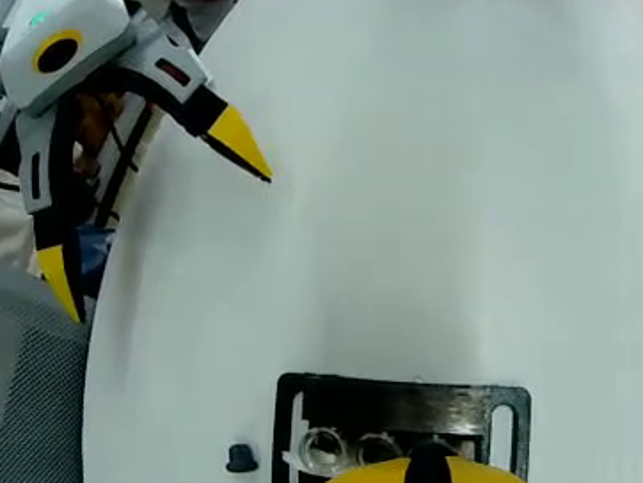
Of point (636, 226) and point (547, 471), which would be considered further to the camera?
point (636, 226)

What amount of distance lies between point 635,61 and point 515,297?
0.278m

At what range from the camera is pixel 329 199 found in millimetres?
246

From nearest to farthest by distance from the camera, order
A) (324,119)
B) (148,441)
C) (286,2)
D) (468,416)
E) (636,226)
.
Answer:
(468,416)
(636,226)
(148,441)
(324,119)
(286,2)

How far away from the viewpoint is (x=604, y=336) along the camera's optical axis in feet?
0.528

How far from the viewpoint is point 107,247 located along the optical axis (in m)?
0.367

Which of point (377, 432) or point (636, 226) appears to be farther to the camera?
point (636, 226)

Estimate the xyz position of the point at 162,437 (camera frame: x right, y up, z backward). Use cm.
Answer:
(-11.6, -12.5, -21.5)

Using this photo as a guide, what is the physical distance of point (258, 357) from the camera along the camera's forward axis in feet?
0.709

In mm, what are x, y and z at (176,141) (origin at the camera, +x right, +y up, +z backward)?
(-137, 92, -320)

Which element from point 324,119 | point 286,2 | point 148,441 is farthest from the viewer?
point 286,2

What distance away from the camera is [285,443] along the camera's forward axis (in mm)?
188

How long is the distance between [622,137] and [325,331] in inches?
10.00

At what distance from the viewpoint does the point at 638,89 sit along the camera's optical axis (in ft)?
0.716

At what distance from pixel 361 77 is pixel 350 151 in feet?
0.262

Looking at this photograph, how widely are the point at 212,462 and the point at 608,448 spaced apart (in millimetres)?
235

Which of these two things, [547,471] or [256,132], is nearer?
[547,471]

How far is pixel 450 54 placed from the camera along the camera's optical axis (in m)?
0.278

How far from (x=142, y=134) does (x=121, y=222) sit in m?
1.522

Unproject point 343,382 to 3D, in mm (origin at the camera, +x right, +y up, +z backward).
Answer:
(8, -64, -163)

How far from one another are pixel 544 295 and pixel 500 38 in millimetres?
239

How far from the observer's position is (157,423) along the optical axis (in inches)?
8.65

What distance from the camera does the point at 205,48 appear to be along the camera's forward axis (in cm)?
38.3
